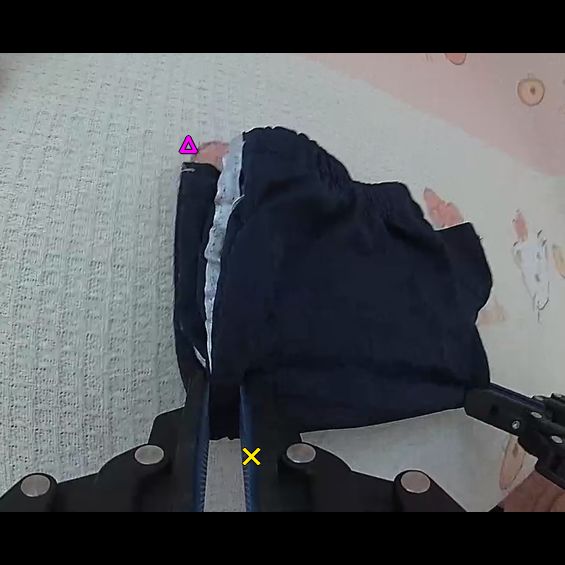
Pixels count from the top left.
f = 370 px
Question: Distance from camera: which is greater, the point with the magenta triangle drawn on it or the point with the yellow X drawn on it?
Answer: The point with the magenta triangle drawn on it.

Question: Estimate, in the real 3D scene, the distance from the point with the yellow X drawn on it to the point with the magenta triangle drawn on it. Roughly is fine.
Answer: 163 millimeters.

